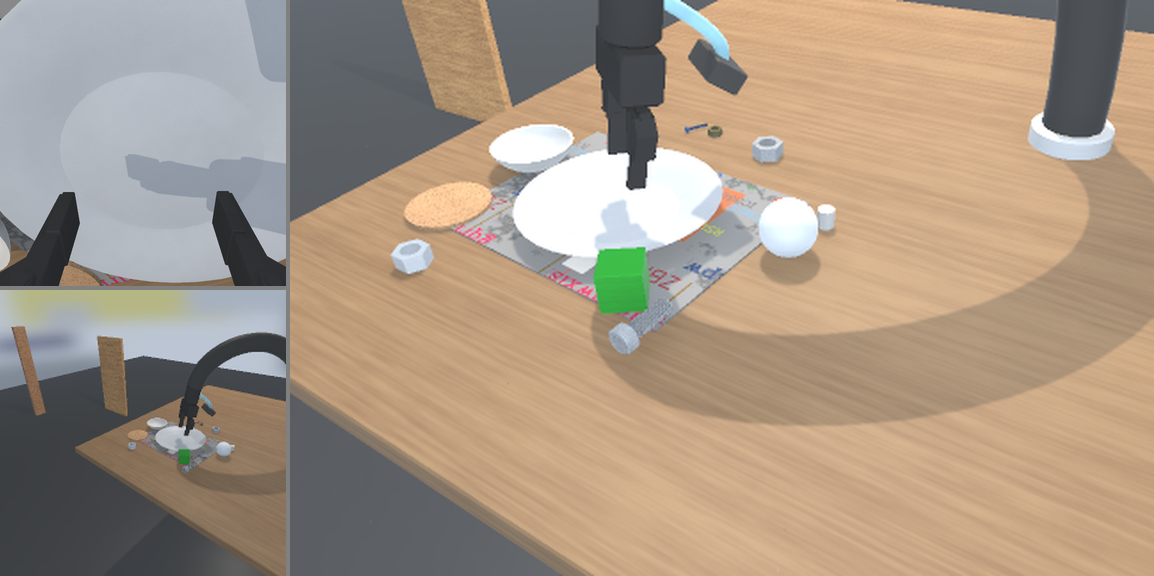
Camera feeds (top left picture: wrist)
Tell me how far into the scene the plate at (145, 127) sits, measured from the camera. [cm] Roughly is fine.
The plate at (145, 127) sits about 15 cm away.
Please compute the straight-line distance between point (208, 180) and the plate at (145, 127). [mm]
56 mm
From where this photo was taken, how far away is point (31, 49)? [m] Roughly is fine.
Close to 0.11 m.
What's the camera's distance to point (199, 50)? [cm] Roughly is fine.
I'd estimate 12 cm.
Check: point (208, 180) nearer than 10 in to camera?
yes
